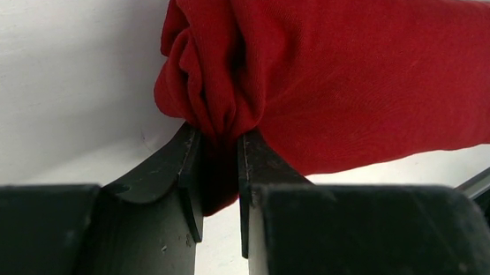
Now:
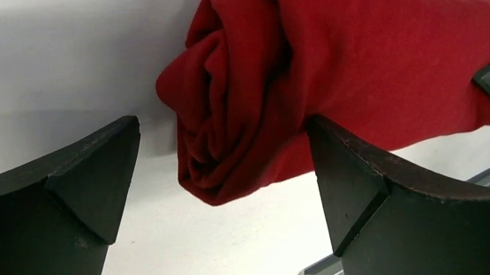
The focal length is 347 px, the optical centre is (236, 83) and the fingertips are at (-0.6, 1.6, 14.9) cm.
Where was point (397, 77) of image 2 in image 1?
[368, 75]
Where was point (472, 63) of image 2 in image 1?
[462, 67]
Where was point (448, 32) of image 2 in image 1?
[427, 32]
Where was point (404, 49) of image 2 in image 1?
[373, 47]
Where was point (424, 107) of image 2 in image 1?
[408, 114]
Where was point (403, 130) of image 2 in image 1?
[390, 136]
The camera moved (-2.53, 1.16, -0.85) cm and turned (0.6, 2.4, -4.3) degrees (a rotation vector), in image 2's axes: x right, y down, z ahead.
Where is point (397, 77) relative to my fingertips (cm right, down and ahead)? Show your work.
In image 1: (368, 75)
Lens distortion: small
With the camera's turn undone = (368, 75) rotated by (-0.6, -2.4, 4.3) degrees = (352, 88)
Disparity in x = 352 − 397 = -45 px
Pixels from centre = 352 − 236 = 116 px
Depth = (focal length × move right − pixels from centre × move ahead) / disparity = (347 × (-2.53) − 116 × (-0.85)) / (-45) = (-877.91 − (-98.6)) / (-45) = -779.31 / (-45) = 17.3 cm
Right of the camera = (x − centre x) × depth / focal length = (397 − 236) × 17.3 / 347 = 8.0 cm
Down from the camera = (y − centre y) × depth / focal length = (77 − 83) × 17.3 / 347 = -0.3 cm
Offset = (right, down, depth) − fingertips = (8.0, -0.3, 17.3) − (-0.6, 1.6, 14.9) = (8.6, -1.9, 2.4) cm
Between the fingers? no
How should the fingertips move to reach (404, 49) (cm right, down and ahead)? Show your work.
In image 1: (373, 47)
Lens distortion: small
With the camera's turn undone = (373, 47) rotated by (-0.6, -2.4, 4.3) degrees = (358, 61)
Disparity in x = 358 − 404 = -46 px
Pixels from centre = 358 − 236 = 122 px
Depth = (focal length × move right − pixels from centre × move ahead) / disparity = (347 × (-2.53) − 122 × (-0.85)) / (-46) = (-877.91 − (-103.7)) / (-46) = -774.21 / (-46) = 16.8 cm
Right of the camera = (x − centre x) × depth / focal length = (404 − 236) × 16.8 / 347 = 8.1 cm
Down from the camera = (y − centre y) × depth / focal length = (49 − 83) × 16.8 / 347 = -1.6 cm
Offset = (right, down, depth) − fingertips = (8.1, -1.6, 16.8) − (-0.6, 1.6, 14.9) = (8.7, -3.2, 1.9) cm
Between the fingers? no
